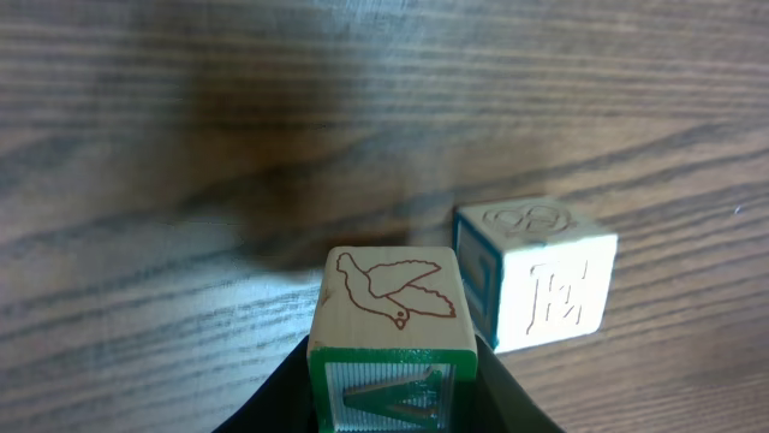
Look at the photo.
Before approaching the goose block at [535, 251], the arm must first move 35 millimeters right and 26 millimeters up.
